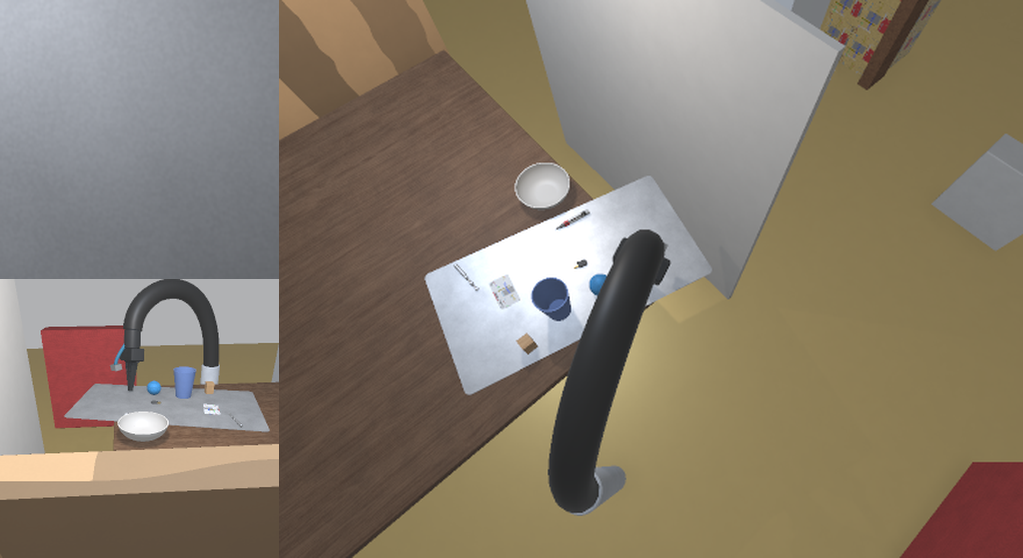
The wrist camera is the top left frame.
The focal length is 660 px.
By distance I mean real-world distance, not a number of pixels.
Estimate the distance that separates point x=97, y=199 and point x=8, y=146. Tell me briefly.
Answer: Point x=97, y=199 and point x=8, y=146 are 1.6 centimetres apart.
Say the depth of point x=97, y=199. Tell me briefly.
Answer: Measured from the camera, point x=97, y=199 is 10.6 centimetres away.
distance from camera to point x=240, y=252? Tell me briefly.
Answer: The distance between the lens and point x=240, y=252 is 9.8 centimetres.
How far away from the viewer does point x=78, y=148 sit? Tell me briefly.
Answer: Looking through the camera, point x=78, y=148 is about 10.6 centimetres away.
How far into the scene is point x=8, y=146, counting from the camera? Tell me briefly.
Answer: From the lens, point x=8, y=146 is about 11.0 centimetres away.
